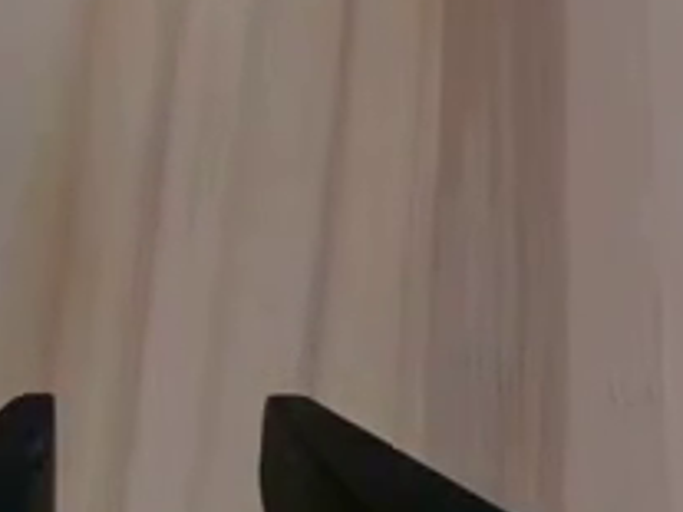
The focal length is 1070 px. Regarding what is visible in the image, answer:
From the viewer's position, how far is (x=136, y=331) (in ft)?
0.743

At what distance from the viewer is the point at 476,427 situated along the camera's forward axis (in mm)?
226

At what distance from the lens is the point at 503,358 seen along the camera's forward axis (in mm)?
233

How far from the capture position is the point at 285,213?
24.1cm

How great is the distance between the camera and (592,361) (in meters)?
0.234

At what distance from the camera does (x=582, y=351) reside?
23.5 centimetres

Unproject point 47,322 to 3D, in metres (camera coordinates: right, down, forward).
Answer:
(-0.063, 0.014, 0.225)

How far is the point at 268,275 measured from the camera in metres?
0.235

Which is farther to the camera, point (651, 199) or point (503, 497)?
point (651, 199)

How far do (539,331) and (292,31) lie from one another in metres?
0.090

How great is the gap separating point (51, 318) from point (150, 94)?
60 mm

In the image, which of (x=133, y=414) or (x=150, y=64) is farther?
(x=150, y=64)

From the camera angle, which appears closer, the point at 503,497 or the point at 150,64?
the point at 503,497

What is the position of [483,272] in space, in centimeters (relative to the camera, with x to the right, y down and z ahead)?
(2.8, 0.4, 24.0)

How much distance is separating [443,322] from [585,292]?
1.18 inches

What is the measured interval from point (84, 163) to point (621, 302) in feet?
0.390

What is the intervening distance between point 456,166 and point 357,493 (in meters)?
0.171

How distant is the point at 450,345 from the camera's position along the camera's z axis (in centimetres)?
23.3

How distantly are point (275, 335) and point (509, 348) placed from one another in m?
0.048

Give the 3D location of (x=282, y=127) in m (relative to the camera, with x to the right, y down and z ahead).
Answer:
(-0.014, -0.030, 0.250)

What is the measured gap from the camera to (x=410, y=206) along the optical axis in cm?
24.4
